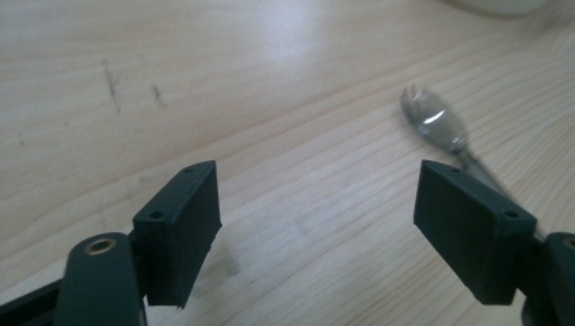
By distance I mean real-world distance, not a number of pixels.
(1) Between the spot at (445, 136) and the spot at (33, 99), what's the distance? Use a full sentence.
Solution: The distance separating the spot at (445, 136) and the spot at (33, 99) is roughly 225 millimetres.
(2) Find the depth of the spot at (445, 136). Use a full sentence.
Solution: The spot at (445, 136) is at a depth of 173 millimetres.
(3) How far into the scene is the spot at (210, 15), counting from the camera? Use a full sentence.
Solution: The estimated depth of the spot at (210, 15) from the camera is 206 millimetres.
